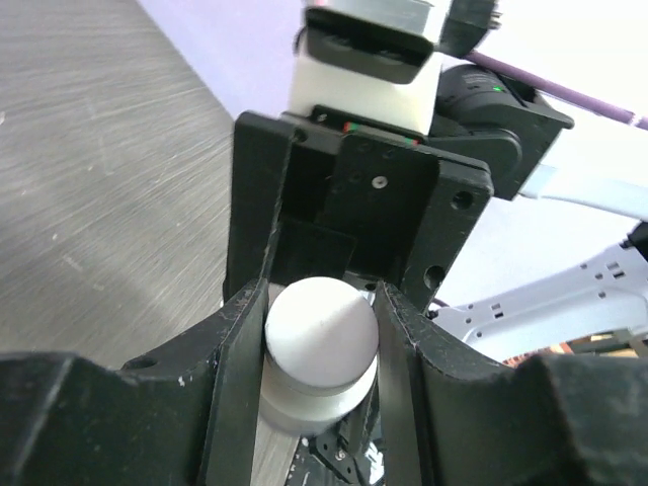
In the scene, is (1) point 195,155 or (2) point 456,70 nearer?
(2) point 456,70

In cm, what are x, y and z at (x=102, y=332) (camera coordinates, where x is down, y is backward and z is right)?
(6.7, -30.1, -17.0)

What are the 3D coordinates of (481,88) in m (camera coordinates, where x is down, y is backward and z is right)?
(-0.090, -0.228, 0.091)

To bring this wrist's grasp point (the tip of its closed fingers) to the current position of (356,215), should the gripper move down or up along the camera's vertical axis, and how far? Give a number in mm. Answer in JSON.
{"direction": "up", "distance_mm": 30}

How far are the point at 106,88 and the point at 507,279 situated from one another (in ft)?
2.19

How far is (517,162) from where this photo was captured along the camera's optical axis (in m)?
0.22

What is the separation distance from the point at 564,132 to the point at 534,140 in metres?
0.02

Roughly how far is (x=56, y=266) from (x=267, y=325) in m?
0.25

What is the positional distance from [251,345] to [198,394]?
4.1cm

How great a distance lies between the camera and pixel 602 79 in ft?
1.77

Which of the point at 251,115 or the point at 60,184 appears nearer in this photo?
the point at 251,115

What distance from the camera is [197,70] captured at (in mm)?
606

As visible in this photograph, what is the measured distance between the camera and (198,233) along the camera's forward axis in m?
0.43

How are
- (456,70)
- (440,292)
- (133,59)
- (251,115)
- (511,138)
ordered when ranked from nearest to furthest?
(251,115) → (511,138) → (456,70) → (133,59) → (440,292)

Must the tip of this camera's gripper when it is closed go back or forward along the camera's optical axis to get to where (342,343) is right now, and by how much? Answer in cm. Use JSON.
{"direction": "back", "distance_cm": 2.0}

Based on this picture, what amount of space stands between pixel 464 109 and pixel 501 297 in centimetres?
24.5

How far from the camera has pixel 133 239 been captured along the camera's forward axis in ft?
1.20

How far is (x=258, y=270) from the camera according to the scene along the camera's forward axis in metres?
0.16

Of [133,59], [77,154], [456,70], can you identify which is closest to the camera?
[456,70]

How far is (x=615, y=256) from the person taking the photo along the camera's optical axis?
1.152 feet

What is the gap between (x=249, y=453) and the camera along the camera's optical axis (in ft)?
0.34

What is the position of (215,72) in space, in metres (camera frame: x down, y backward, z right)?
(-0.271, -0.620, -0.171)

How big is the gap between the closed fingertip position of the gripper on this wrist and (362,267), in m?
0.06

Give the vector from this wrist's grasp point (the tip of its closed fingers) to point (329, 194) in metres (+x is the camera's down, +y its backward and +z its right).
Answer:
(-0.038, -0.022, 0.005)

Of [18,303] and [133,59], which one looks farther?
[133,59]

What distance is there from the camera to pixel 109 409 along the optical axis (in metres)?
0.04

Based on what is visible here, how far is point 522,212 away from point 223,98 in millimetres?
515
